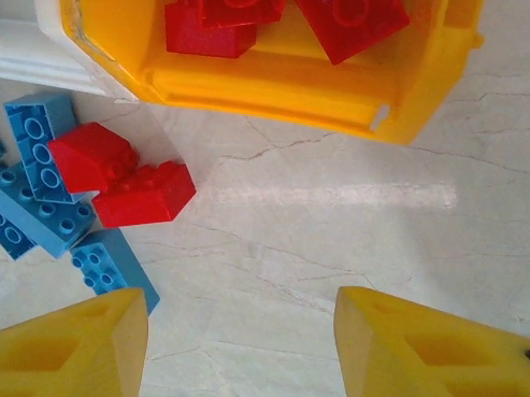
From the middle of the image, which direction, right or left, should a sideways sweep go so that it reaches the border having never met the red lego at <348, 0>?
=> left
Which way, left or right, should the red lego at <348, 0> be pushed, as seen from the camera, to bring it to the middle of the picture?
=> left
